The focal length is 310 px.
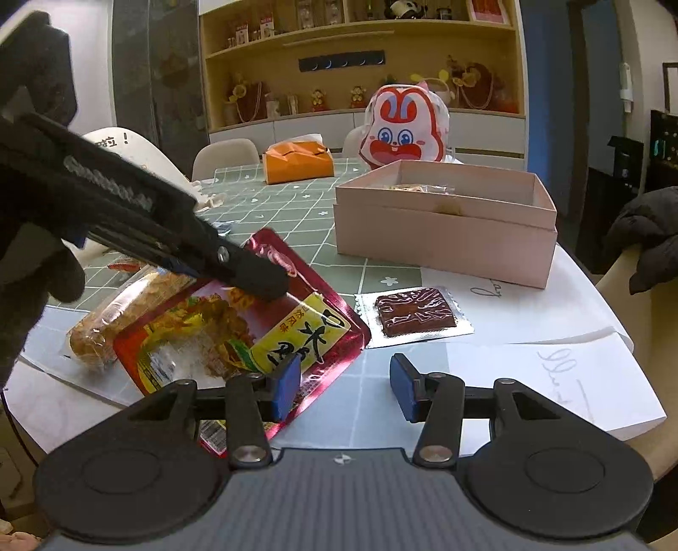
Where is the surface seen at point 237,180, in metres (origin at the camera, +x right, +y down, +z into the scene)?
(-0.286, -0.288, 0.799)

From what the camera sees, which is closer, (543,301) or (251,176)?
(543,301)

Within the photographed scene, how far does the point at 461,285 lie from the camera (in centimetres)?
24.8

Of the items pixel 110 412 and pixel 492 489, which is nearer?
pixel 492 489

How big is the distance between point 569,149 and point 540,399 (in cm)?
336.5

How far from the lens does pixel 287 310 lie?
6.04 inches

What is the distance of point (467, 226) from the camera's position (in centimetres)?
24.4

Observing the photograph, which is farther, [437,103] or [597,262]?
[597,262]

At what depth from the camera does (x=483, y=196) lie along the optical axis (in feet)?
1.279

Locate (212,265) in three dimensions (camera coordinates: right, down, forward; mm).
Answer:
(-50, -8, 115)

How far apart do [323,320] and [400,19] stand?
5.320ft

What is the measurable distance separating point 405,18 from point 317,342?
174.5cm

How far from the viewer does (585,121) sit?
6.549ft

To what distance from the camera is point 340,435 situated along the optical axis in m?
0.140

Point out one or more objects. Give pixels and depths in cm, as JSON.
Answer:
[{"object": "table", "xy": [381, 407], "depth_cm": 15.2}]

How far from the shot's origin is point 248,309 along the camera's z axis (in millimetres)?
151

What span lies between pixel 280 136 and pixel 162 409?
5.465 feet

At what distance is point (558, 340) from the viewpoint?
0.575ft
